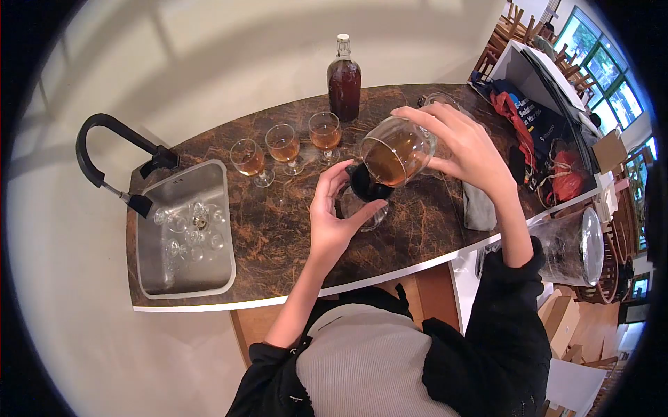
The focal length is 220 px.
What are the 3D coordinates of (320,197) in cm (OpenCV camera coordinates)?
(-1.7, -1.9, 27.8)

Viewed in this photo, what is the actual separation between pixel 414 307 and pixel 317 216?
1340 mm

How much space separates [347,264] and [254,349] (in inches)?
11.93

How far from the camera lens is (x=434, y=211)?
54.9cm

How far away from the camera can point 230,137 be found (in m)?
0.639

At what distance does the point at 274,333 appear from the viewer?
12.66 inches

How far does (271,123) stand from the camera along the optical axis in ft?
2.111

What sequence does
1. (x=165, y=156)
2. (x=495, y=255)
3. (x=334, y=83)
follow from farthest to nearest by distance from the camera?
(x=165, y=156)
(x=334, y=83)
(x=495, y=255)

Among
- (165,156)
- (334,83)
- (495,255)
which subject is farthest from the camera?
(165,156)

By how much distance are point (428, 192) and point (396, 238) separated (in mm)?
163

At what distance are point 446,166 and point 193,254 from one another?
884 millimetres

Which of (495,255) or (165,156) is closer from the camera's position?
(495,255)

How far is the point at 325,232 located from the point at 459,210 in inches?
18.21

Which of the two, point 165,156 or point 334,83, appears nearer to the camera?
point 334,83

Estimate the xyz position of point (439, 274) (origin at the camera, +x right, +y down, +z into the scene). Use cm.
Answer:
(51.2, 30.5, 92.3)

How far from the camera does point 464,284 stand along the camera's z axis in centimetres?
73.3

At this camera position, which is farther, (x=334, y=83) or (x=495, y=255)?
(x=334, y=83)

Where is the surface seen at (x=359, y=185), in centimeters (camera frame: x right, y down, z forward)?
(3.7, -3.8, 30.1)

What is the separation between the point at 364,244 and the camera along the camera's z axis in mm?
534

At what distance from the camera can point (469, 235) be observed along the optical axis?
0.529 meters

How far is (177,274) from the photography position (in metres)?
0.706

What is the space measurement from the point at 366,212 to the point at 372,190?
0.161ft

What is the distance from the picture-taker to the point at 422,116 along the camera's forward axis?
200 mm
